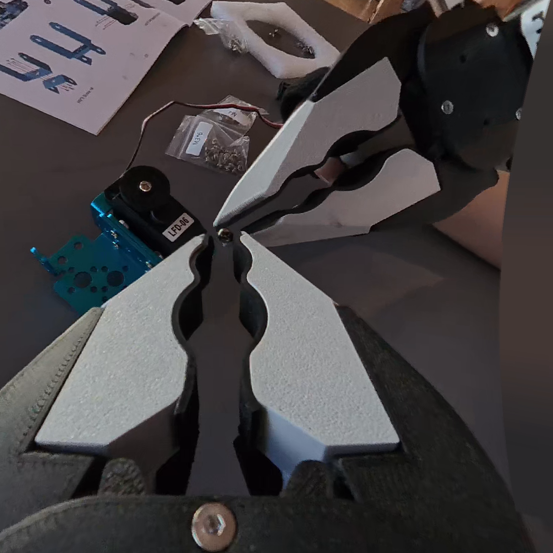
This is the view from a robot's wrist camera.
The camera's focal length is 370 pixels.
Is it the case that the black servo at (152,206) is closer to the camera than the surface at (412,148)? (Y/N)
Y.

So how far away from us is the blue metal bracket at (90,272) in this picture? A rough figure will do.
Close to 166 mm.

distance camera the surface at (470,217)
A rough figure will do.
Around 308 mm.

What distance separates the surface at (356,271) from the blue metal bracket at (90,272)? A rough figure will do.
Roughly 172 mm.

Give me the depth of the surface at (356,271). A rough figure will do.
Roughly 264 mm from the viewpoint.

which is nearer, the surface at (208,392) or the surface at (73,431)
Closer: the surface at (73,431)

